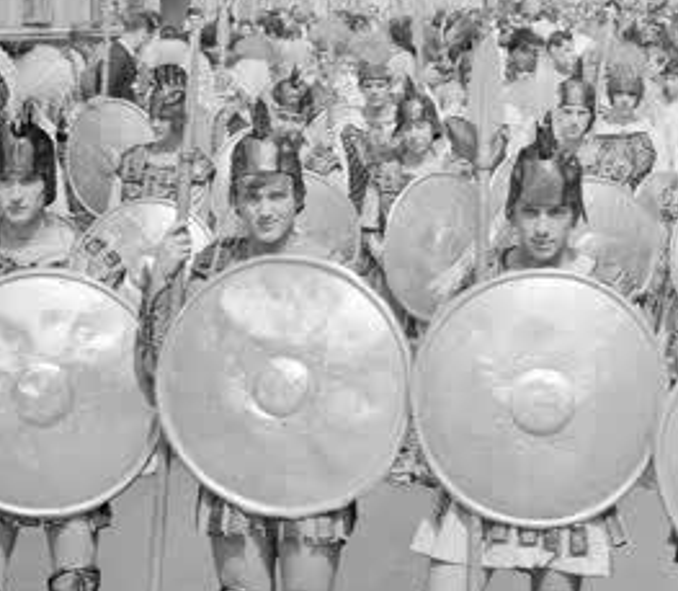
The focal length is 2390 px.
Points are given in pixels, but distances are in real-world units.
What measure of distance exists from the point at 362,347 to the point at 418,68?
659 centimetres

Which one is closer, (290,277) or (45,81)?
(290,277)

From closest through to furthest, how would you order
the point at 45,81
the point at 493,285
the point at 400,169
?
the point at 493,285, the point at 400,169, the point at 45,81

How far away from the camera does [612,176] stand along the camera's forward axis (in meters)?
11.2

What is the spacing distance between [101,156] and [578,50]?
949 centimetres

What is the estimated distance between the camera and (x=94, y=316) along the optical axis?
20.1ft

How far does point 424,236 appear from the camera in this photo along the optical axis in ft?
34.4

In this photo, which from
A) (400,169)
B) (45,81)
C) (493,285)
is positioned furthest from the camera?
(45,81)

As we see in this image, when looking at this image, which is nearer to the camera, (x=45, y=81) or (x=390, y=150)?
(x=390, y=150)

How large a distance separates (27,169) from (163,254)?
871mm

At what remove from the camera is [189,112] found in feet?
22.0

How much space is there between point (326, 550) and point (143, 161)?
15.3 feet

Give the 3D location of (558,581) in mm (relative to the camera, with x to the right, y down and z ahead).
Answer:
(544, 709, 5943)

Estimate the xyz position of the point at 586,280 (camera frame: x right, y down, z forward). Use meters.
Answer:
(0.61, -0.04, 5.84)

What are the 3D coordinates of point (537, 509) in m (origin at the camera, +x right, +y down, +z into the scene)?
(0.48, 0.52, 5.80)

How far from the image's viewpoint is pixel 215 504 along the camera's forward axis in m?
6.06

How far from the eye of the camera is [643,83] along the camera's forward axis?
1267 centimetres

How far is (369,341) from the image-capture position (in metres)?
5.89

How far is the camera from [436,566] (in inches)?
238

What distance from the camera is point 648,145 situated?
1173 centimetres

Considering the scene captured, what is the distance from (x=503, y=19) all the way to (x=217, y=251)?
113 ft

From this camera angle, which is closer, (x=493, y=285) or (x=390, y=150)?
(x=493, y=285)

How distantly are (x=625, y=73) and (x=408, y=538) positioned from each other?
12.0 ft
